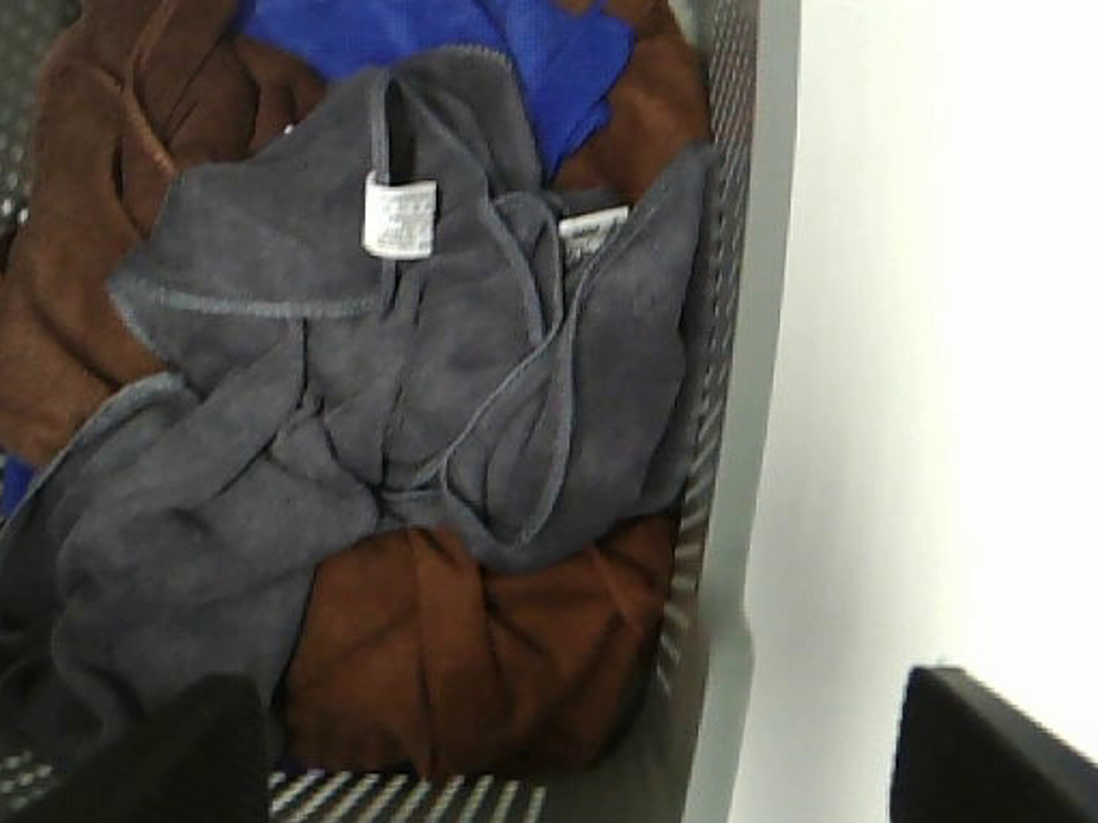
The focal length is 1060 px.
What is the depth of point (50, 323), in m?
0.365
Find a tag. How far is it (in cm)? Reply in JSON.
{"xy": [398, 213], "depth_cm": 36.2}
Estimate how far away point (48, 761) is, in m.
0.344
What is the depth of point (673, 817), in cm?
23.5
